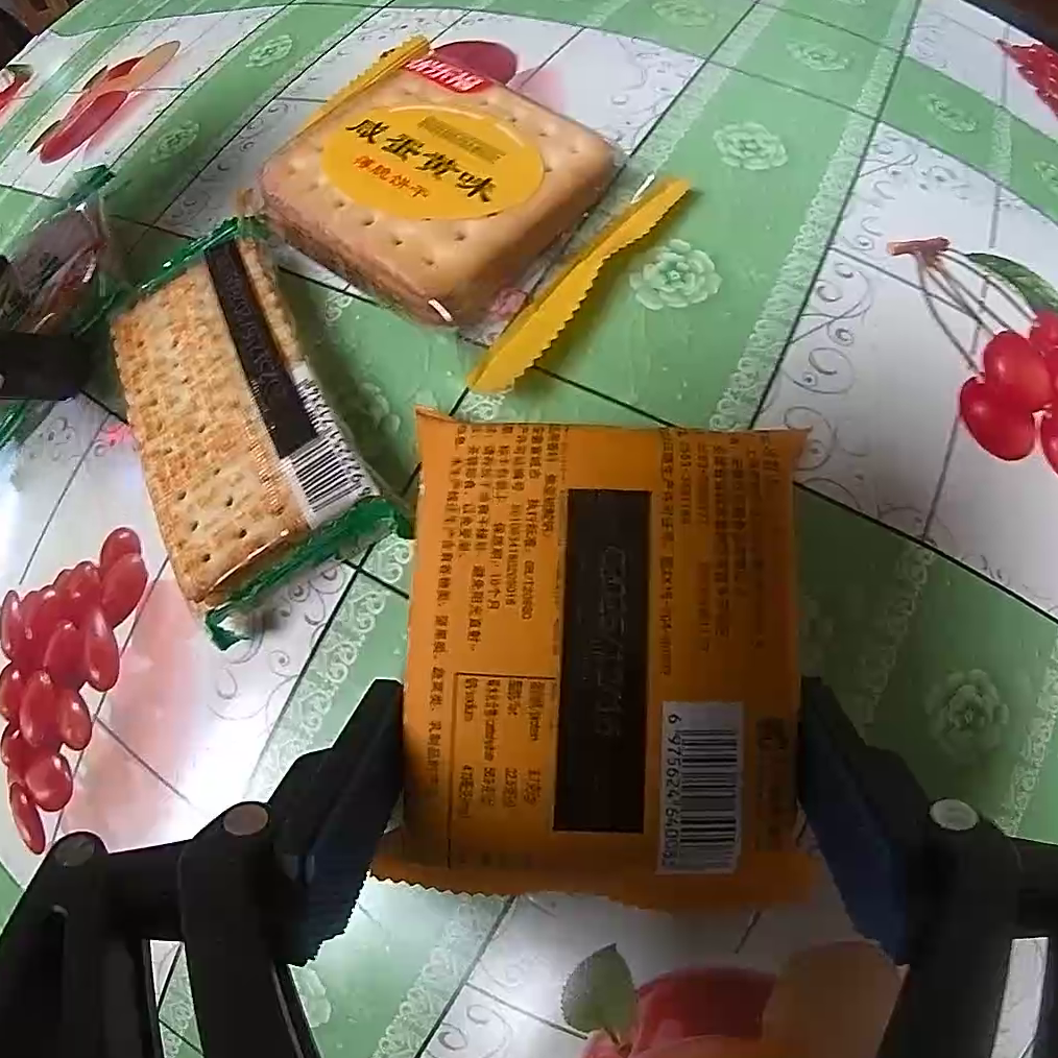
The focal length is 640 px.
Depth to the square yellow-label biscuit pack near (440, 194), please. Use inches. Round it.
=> 5
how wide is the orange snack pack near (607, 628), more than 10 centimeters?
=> Nope
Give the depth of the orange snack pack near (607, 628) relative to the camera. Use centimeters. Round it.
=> 10
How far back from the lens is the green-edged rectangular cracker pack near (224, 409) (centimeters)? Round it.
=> 11
